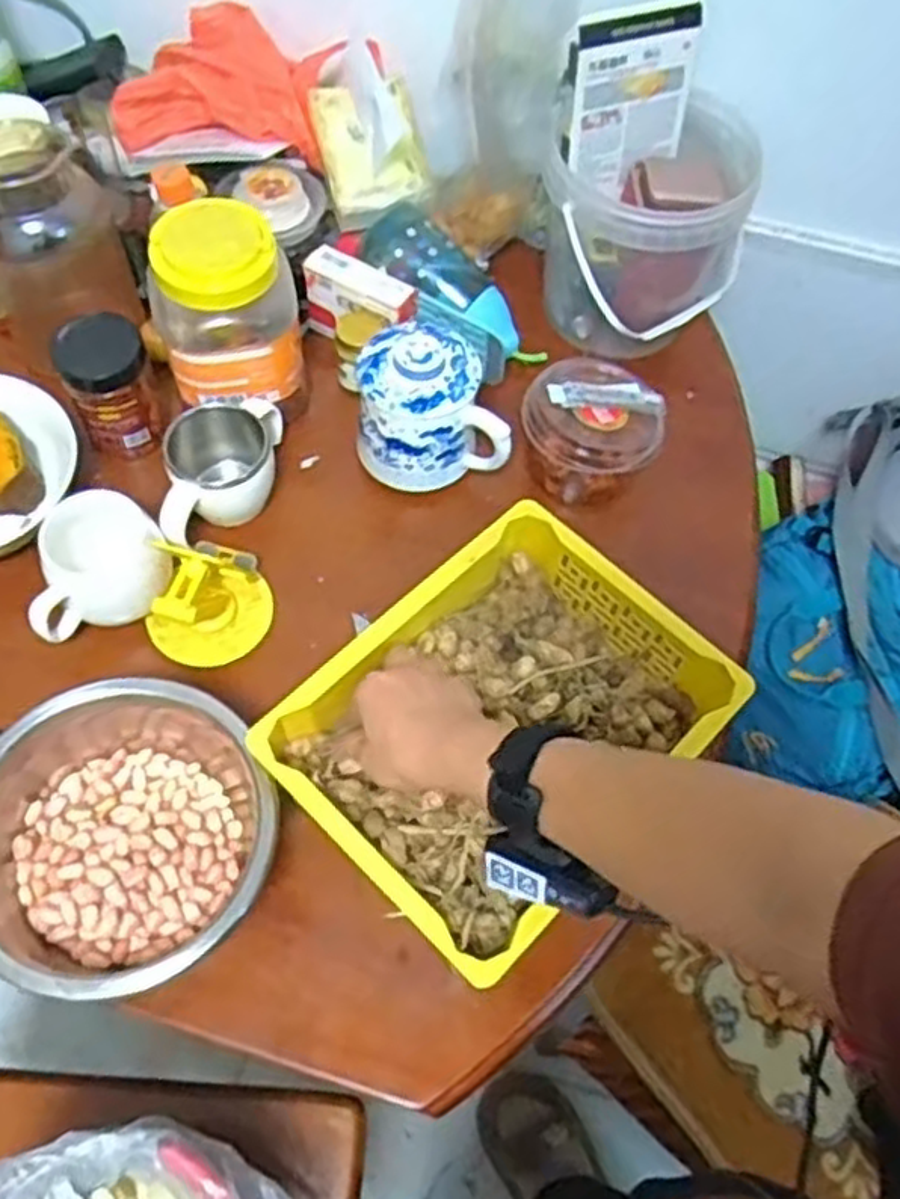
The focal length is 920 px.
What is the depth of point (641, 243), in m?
0.777
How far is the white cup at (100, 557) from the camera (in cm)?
71.1
